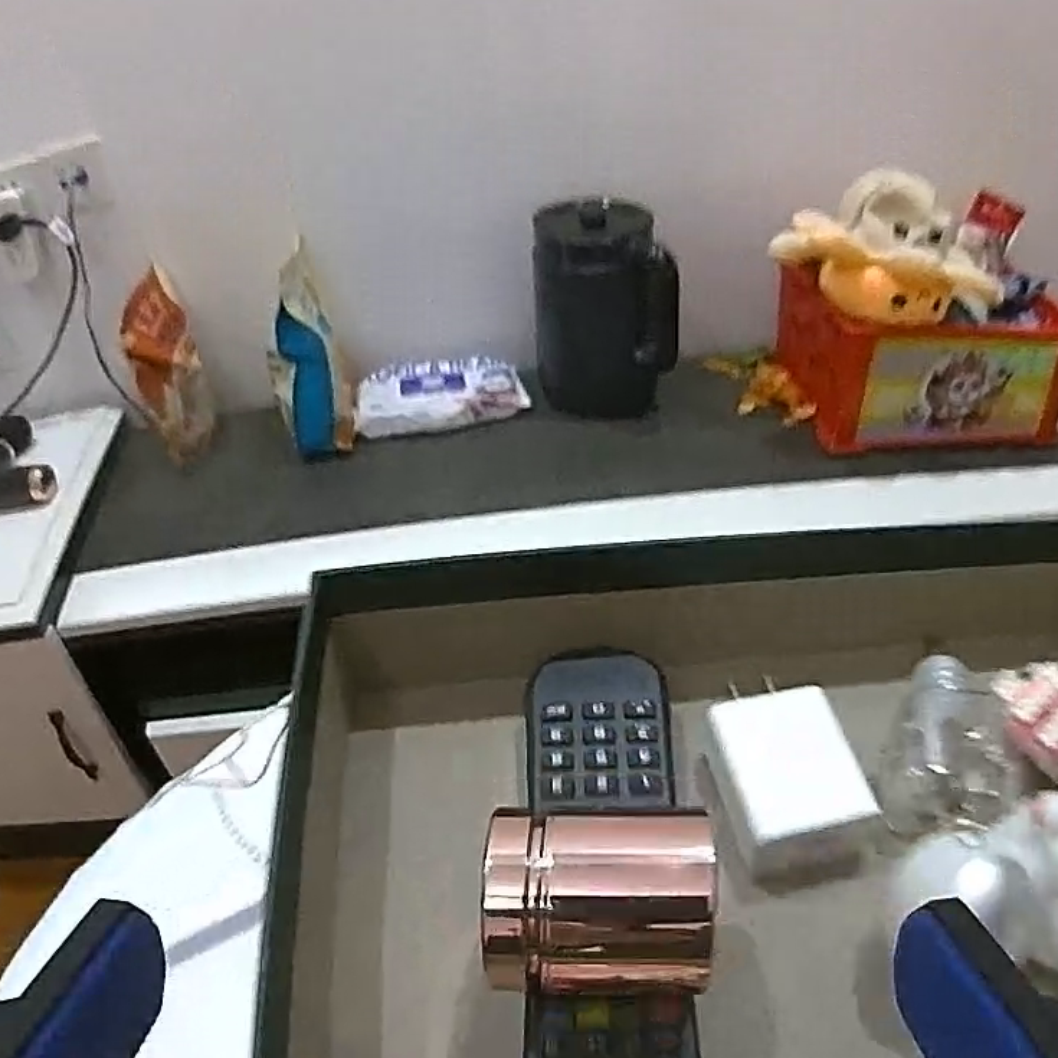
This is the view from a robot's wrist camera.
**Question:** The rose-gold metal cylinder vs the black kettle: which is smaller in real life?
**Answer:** the rose-gold metal cylinder

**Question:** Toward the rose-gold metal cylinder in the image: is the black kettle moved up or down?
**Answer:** down

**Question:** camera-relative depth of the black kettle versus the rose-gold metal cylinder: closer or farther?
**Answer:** farther

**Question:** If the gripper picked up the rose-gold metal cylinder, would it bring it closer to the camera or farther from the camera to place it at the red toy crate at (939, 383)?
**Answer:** farther

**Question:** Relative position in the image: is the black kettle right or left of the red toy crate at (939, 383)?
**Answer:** left

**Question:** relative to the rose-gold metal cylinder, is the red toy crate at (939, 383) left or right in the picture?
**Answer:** right

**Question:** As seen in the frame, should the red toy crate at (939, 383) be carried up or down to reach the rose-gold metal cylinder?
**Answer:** down

